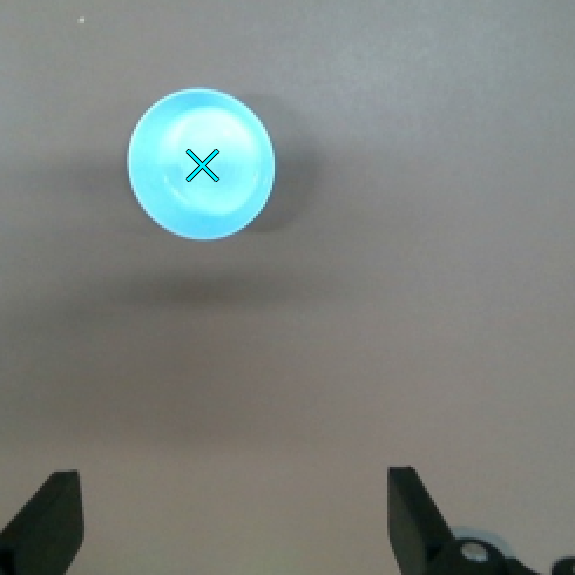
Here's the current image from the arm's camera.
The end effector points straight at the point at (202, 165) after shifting 0.046 m left and 0.133 m up.
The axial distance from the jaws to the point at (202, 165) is 0.319 m.
